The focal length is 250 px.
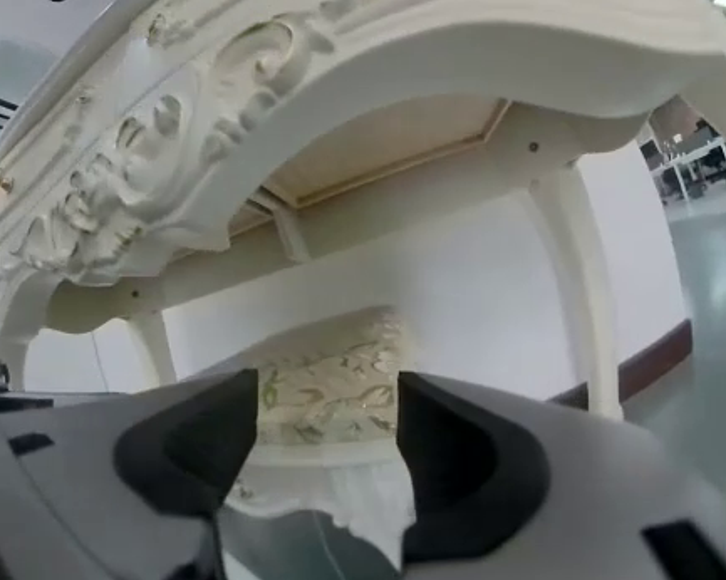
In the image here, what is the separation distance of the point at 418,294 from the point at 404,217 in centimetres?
15.6

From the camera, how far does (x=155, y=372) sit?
472 mm

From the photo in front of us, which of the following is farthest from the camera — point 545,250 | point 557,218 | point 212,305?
point 212,305

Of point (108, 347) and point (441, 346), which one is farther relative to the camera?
point (108, 347)

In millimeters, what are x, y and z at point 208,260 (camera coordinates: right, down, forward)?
(-335, -56, 483)

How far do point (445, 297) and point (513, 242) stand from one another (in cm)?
17.9

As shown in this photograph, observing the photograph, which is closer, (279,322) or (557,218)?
(557,218)

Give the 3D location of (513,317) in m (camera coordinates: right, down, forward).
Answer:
(0.309, 0.063, 0.495)

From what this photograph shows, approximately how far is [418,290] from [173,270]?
0.545 metres

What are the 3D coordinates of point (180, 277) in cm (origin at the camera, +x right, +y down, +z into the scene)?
(-41.6, -1.6, 48.6)

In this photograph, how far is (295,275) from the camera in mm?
509

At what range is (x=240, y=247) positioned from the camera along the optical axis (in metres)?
0.477

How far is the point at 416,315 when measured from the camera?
1.703 feet

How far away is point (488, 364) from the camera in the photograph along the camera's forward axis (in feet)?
1.683

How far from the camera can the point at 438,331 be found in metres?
0.518

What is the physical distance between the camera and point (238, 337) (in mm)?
539

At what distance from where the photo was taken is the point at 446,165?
1.438ft

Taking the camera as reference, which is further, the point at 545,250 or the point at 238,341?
the point at 238,341

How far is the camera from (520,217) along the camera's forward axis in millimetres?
464

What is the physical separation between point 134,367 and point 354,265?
86.3 centimetres

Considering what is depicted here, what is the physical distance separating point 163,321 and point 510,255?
80.2cm

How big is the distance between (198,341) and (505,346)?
0.696m

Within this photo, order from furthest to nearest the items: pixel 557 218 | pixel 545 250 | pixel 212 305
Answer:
pixel 212 305, pixel 545 250, pixel 557 218
